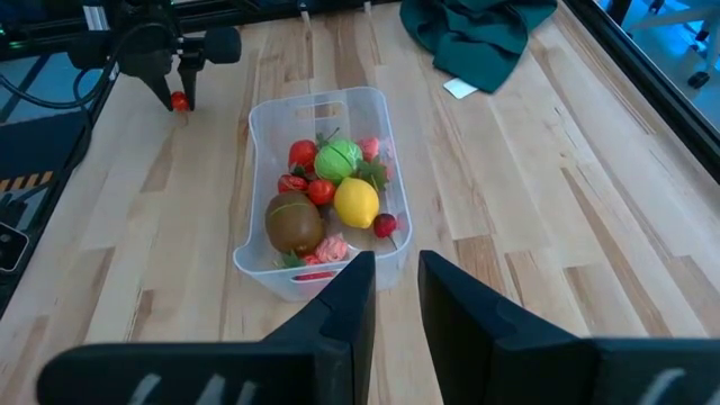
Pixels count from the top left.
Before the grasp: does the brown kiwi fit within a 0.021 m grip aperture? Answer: no
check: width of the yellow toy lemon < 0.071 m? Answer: yes
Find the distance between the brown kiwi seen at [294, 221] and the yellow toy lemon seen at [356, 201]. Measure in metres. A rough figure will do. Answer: 0.06 m
